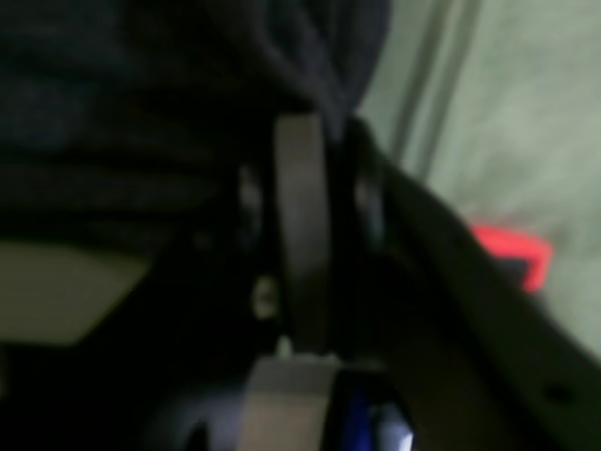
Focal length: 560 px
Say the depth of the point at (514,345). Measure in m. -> 0.063 m
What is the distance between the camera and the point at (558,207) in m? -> 0.150 m
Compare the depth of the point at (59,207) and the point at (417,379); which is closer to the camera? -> the point at (417,379)
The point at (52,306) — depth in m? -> 0.133 m
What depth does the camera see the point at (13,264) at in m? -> 0.130 m
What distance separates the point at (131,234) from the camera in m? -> 0.130 m
